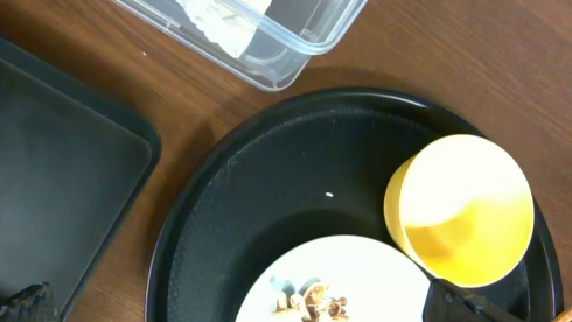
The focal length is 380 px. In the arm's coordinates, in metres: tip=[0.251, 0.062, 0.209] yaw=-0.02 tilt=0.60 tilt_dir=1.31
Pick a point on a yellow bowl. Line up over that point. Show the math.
Yellow bowl: pixel (459, 200)
Where the gripper would land: (198, 242)
Offset right in the picture ≈ 0.234 m
Offset up in the picture ≈ 0.038 m
Picture right, in the arm's axes = (cos(yaw), sin(yaw)) = (cos(-0.02), sin(-0.02)) = (1.000, -0.020)
Picture up, in the arm's axes = (-sin(yaw), cos(yaw)) = (0.020, 1.000)
Move = offset right × picture right + offset up × picture up = 0.234 × (1.000, -0.020) + 0.038 × (0.020, 1.000) = (0.235, 0.033) m
Target = tip + move = (0.251, 0.062) + (0.235, 0.033) = (0.486, 0.095) m
Length of the move = √(0.235² + 0.033²) = 0.237 m
Lined up before moving (within 0.02 m)? 0.237 ≥ 0.02, so no
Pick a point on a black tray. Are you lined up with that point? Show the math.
Black tray: pixel (327, 144)
Where the gripper would land: (198, 242)
Offset right in the picture ≈ 0.110 m
Offset up in the picture ≈ 0.085 m
Picture right, in the arm's axes = (cos(yaw), sin(yaw)) = (cos(-0.02), sin(-0.02)) = (1.000, -0.020)
Picture up, in the arm's axes = (-sin(yaw), cos(yaw)) = (0.020, 1.000)
Move = offset right × picture right + offset up × picture up = 0.110 × (1.000, -0.020) + 0.085 × (0.020, 1.000) = (0.112, 0.083) m
Target = tip + move = (0.251, 0.062) + (0.112, 0.083) = (0.363, 0.145) m
Length of the move = √(0.112² + 0.083²) = 0.139 m
Lined up (within 0.02 m)? 0.139 ≥ 0.02, so no
